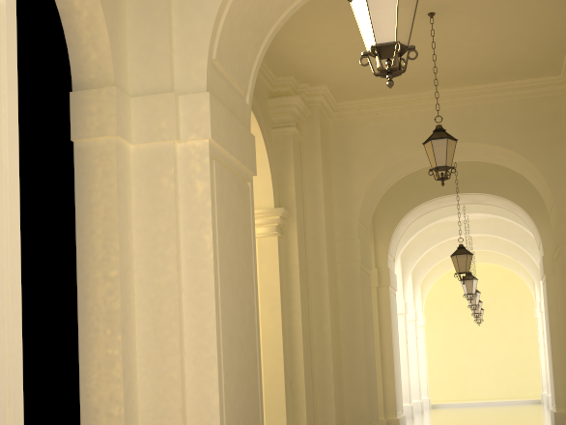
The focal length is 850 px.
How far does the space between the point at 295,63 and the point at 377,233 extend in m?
7.11

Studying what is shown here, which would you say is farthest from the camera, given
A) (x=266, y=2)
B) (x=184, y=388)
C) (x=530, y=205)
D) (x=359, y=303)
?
(x=530, y=205)

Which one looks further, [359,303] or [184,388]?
[359,303]

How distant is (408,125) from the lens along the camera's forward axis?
1600 cm

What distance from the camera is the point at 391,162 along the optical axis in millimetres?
15953

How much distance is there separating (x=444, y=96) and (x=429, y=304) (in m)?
27.0

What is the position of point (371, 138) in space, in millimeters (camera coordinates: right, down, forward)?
(1671, -1377, 16121)

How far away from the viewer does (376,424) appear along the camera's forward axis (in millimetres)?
16041

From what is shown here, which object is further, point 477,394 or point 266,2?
point 477,394

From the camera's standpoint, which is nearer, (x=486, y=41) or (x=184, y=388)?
(x=184, y=388)

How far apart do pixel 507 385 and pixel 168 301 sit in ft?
116

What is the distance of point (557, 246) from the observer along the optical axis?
49.4ft

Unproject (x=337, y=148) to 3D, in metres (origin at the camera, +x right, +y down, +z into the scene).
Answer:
(1.04, -1.20, 16.25)

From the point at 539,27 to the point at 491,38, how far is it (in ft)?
2.44

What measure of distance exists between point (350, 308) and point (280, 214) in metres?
2.74

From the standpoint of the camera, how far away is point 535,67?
14824 mm

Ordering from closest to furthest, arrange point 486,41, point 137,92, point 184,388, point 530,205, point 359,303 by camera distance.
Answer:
1. point 184,388
2. point 137,92
3. point 486,41
4. point 359,303
5. point 530,205

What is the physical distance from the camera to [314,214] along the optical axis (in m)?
15.1

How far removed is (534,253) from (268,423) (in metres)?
17.1

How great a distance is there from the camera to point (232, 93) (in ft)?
27.9

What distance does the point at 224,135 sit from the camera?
8.01 m

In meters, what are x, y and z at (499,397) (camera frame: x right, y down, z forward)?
(10.48, 8.91, 39.88)

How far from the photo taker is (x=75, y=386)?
7034 millimetres
